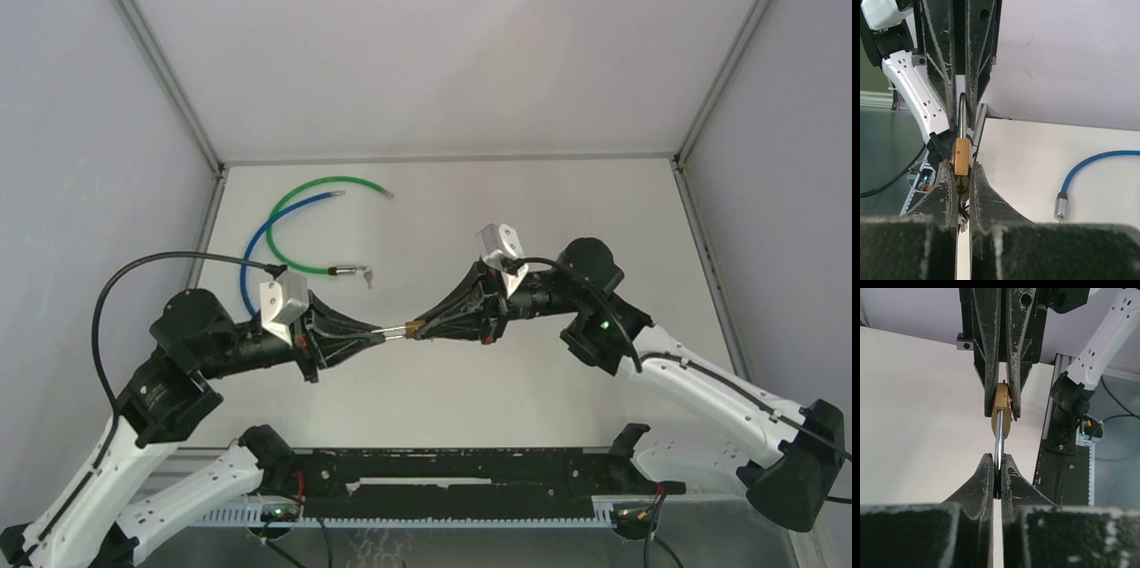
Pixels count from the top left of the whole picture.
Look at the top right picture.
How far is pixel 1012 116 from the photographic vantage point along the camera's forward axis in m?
0.838

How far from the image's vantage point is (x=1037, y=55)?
2.268 ft

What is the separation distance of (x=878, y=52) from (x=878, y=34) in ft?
0.120

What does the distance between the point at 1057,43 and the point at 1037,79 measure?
109 mm

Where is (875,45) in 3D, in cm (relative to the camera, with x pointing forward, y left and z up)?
(46.7, 24.4, 18.6)

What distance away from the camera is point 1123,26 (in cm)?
62.5

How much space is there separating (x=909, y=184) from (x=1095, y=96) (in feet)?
1.856

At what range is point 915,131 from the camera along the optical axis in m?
0.707

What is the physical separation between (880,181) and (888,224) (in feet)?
1.999

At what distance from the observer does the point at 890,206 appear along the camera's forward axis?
525mm

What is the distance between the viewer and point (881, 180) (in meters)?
0.575

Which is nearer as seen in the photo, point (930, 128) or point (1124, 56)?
point (930, 128)

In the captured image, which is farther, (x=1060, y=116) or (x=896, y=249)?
(x=1060, y=116)

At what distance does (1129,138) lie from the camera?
2.366 feet

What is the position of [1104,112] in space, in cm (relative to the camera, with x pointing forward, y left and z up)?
(78.7, -30.5, 8.2)

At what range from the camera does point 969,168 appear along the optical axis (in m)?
0.134

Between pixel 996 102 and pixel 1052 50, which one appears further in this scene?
pixel 996 102
